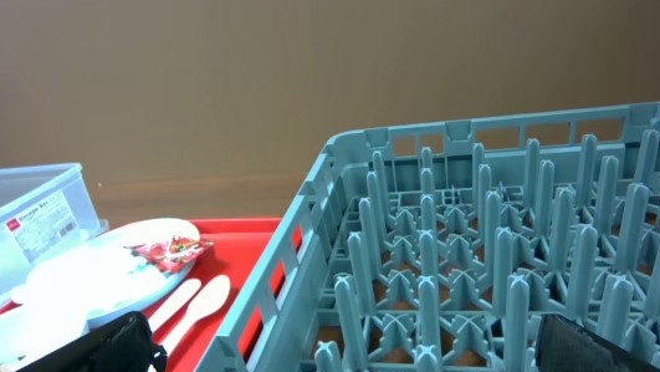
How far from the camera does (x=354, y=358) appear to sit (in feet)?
0.934

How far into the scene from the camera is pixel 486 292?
341 mm

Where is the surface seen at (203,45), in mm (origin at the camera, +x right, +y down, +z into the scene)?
(-190, -211, 610)

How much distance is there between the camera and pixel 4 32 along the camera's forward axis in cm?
67.2

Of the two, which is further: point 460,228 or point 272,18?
point 272,18

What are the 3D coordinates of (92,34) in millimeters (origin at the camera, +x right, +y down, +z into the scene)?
(-372, -238, 640)

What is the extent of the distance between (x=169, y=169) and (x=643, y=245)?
681mm

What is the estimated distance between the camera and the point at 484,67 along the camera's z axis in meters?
0.539

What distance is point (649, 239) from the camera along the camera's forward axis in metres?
0.328

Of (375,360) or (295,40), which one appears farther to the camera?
(295,40)

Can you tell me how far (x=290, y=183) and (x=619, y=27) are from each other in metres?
0.487

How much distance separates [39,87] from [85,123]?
0.307 ft

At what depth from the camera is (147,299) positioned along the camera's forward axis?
39.9 centimetres

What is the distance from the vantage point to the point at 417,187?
1.662 feet

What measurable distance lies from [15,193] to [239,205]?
0.325 m

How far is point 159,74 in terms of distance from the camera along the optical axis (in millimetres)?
646

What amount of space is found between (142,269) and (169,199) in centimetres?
23.4

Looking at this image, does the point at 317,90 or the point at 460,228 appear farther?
the point at 317,90

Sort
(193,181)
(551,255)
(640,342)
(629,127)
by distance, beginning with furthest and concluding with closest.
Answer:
(193,181) > (629,127) > (551,255) > (640,342)

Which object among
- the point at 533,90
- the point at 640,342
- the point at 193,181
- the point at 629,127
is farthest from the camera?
the point at 193,181

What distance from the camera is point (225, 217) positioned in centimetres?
56.9

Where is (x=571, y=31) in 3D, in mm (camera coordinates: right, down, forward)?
(307, -196, 497)

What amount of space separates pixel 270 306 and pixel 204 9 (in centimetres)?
48.0
